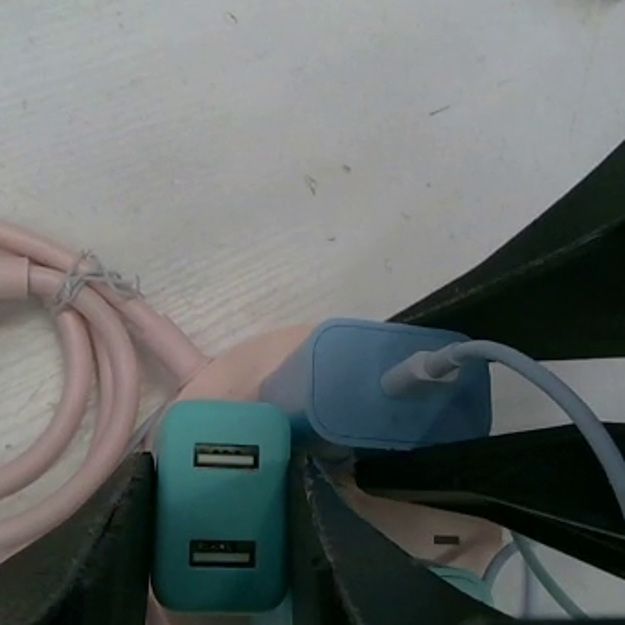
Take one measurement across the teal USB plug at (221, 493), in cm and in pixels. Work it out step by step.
True span ≈ 3.9 cm
Endpoints: (220, 613), (223, 402)
Span in pixels = √((223 − 220)² + (613 − 402)²) = 211 px
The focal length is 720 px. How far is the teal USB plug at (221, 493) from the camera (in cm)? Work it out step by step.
Depth = focal length × true span / span in pixels = 720 × 3.9 / 211 = 13.3 cm
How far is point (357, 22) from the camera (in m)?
0.263
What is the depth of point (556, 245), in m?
0.129
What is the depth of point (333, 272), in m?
0.237
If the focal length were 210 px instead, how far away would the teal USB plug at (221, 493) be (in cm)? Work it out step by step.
Depth = focal length × true span / span in pixels = 210 × 3.9 / 211 = 3.9 cm
